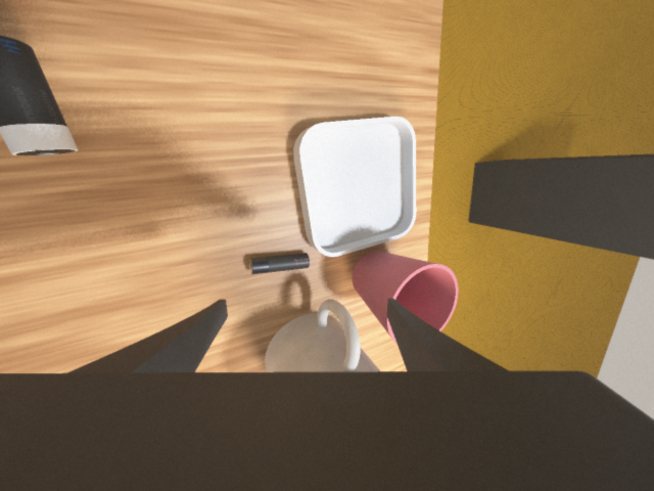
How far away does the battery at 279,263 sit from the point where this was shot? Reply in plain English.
The battery at 279,263 sits about 21.0 cm away.

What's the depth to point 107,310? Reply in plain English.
Maybe 18.0 cm.

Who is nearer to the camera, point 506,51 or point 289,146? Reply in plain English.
That's point 289,146.

